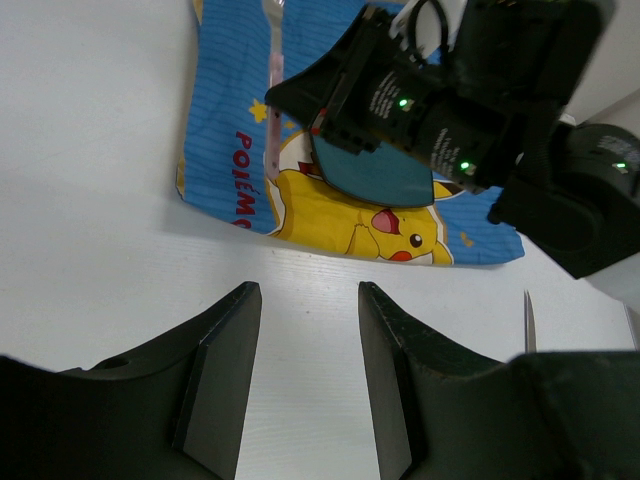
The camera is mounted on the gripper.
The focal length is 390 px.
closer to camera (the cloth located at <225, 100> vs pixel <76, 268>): Pixel <76, 268>
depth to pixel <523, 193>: 21 centimeters
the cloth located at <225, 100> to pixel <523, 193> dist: 32 centimeters
